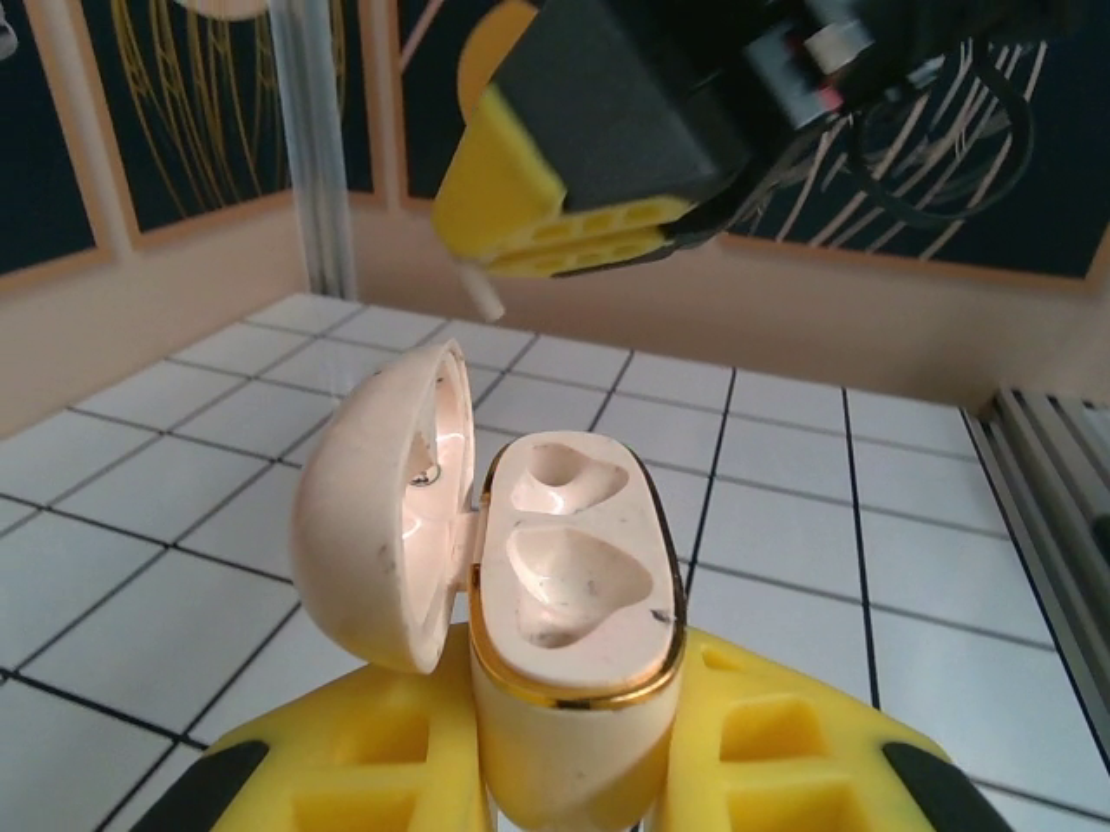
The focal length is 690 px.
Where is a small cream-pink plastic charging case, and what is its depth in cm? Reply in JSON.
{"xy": [564, 564], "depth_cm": 7.9}
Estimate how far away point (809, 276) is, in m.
0.665
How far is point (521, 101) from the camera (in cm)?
15.6
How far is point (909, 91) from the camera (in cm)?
19.1
